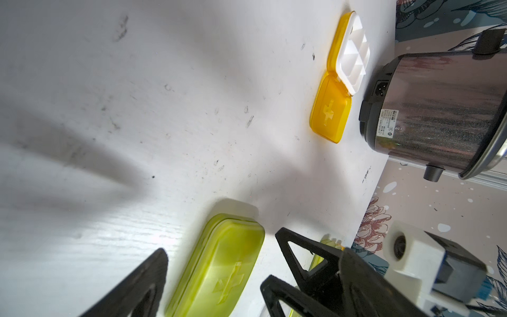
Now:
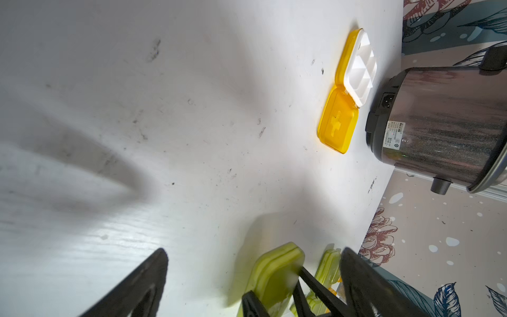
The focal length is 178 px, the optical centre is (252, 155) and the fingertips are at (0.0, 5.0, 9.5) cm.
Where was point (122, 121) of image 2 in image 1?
[89, 108]
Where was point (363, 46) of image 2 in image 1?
[356, 31]
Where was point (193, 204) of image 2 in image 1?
[177, 198]
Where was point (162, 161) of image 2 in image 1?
[139, 152]
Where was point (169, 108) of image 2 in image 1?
[143, 94]
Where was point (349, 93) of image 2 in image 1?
[341, 80]
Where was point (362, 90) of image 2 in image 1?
[354, 77]
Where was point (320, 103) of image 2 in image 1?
[312, 91]
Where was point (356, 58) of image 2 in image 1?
[349, 43]
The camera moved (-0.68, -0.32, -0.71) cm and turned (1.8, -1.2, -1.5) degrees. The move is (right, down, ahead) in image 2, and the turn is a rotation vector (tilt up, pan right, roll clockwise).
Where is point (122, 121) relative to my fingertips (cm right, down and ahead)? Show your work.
Match in image 1: (89, 108)
Lens distortion: small
Corrected for the turn = (89, 108) rotated by (-1.8, 1.2, 1.5) degrees = (98, 111)
Parallax in x = 98 - 122 = -24 px
Pixels from centre = 98 - 252 = -154 px
Depth = (focal length * move right - pixels from centre * move ahead) / parallax = (178 * (-0.68) - (-154) * (-0.71)) / (-24) = (-121.04 - 109.34) / (-24) = -230.38 / (-24) = 9.6 cm
Right of the camera = (x - centre x) * depth / focal length = (122 - 252) * 9.6 / 178 = -7.0 cm
Down from the camera = (y - centre y) * depth / focal length = (121 - 155) * 9.6 / 178 = -1.8 cm
Offset = (right, down, depth) - fingertips = (-7.0, -1.8, 9.6) - (0.0, 5.0, 9.5) = (-7.0, -6.8, 0.1) cm
Between the fingers? no
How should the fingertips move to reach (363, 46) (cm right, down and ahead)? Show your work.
Match in image 1: (356, 31)
Lens distortion: small
Corrected for the turn = (356, 31) rotated by (-1.8, 1.2, 1.5) degrees = (362, 40)
Parallax in y = 40 - 46 = -6 px, too small to triangulate
Depth by eye: about 23.0 cm
Right of the camera: about 14.4 cm
Down from the camera: about -13.1 cm
Offset = (right, down, depth) - fingertips = (14.4, -13.1, 23.0) - (0.0, 5.0, 9.5) = (14.4, -18.1, 13.5) cm
Between the fingers? no
